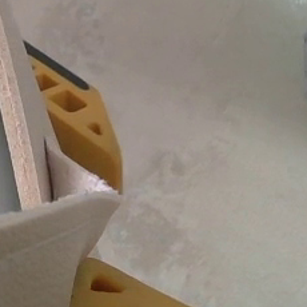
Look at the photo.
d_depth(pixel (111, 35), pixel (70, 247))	0.423 meters
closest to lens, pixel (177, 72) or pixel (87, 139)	Pixel (87, 139)
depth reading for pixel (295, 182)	0.342 meters
